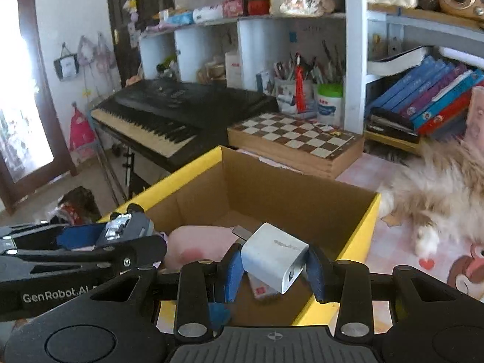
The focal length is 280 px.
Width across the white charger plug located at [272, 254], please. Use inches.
1.2in
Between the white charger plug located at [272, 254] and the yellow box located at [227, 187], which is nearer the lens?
the white charger plug
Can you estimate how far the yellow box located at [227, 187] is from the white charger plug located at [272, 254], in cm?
31.9cm
